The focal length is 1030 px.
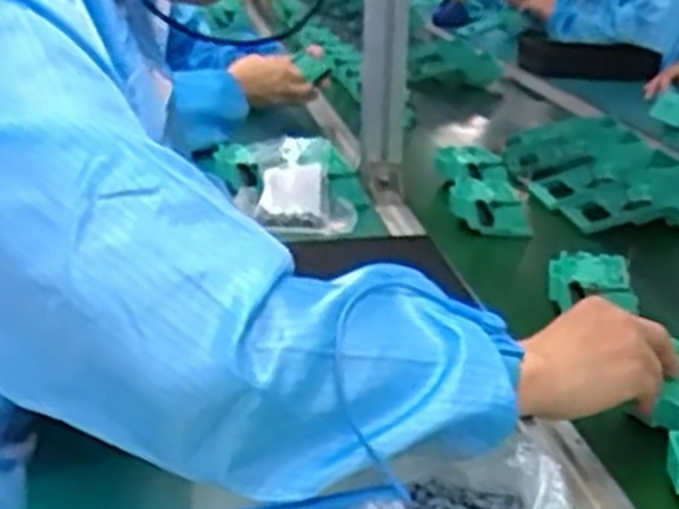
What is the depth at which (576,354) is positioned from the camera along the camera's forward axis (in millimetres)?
581

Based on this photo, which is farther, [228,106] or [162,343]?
[228,106]

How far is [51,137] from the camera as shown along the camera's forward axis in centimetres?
50.9

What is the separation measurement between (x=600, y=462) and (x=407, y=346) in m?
0.177

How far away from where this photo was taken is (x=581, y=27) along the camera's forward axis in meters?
2.403

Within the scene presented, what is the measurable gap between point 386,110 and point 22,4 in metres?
0.628

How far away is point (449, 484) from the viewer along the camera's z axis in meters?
0.570

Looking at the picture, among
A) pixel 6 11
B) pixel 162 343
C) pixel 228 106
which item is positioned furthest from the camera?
pixel 228 106

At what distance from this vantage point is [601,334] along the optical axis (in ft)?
1.966

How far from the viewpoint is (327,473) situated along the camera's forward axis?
0.513 meters

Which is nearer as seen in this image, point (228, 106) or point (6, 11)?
point (6, 11)

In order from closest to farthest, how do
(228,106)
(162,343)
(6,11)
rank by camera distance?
(162,343)
(6,11)
(228,106)

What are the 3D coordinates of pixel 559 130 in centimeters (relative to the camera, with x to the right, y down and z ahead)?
(30.8, -17.1, 142.1)

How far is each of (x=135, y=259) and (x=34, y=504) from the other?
203 mm

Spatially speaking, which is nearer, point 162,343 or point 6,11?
point 162,343

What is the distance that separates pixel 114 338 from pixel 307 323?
9.0 centimetres

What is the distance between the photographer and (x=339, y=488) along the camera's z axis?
0.518 meters

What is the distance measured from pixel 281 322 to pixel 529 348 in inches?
6.31

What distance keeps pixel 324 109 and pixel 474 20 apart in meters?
1.391

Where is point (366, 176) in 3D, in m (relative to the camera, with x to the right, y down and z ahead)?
(0.032, -0.085, 1.141)

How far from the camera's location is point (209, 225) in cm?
50.5

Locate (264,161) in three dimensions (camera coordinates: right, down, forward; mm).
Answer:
(-75, -95, 1094)

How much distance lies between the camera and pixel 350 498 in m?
0.521
